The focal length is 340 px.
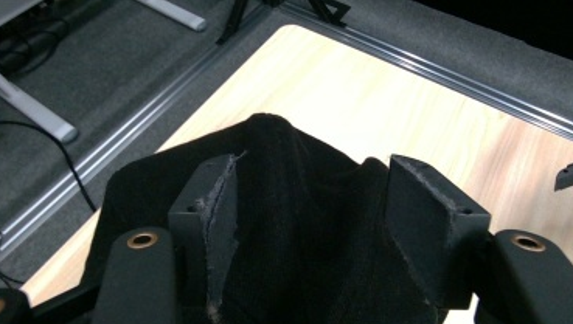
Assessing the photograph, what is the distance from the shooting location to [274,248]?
126 mm

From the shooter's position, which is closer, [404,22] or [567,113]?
[567,113]

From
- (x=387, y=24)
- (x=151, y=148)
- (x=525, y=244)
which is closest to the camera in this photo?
(x=525, y=244)

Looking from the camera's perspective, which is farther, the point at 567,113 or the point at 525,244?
the point at 567,113

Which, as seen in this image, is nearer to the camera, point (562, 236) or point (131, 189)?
point (131, 189)

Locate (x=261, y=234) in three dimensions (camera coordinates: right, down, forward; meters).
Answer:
(-0.010, 0.028, 0.131)

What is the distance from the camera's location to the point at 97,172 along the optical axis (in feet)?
3.898

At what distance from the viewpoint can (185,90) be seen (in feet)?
4.525

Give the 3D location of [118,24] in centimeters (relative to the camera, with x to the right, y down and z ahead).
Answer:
(-79.7, -65.7, 157.9)

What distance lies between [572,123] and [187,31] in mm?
1610

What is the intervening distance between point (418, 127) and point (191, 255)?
0.437m

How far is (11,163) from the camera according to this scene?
120.7cm

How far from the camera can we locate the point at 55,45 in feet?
4.975

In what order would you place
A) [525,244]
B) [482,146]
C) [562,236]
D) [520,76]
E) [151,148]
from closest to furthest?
[525,244], [562,236], [482,146], [151,148], [520,76]

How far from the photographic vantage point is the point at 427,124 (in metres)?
0.457

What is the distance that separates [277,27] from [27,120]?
43.73 inches

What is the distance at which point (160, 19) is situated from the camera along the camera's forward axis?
158.5 centimetres

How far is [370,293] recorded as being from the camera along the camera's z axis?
12.1 cm

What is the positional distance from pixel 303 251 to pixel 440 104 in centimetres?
41.9

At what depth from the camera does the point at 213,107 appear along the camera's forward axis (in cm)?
49.2

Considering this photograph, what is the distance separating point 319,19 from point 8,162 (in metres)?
1.404

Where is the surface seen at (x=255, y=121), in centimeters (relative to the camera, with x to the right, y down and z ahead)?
(-1.7, -2.2, 18.2)

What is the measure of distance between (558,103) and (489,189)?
1231mm
